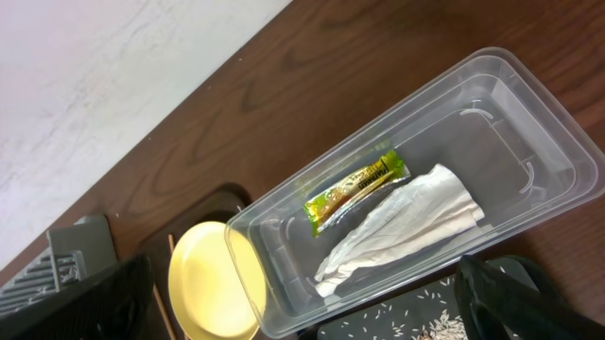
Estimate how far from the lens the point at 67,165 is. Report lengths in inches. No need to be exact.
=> 22
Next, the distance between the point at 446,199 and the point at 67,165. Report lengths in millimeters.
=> 635
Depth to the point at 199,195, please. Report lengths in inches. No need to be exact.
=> 20
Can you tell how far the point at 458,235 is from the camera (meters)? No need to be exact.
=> 0.31
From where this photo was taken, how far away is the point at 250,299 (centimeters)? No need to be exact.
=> 31
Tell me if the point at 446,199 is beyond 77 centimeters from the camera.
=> no
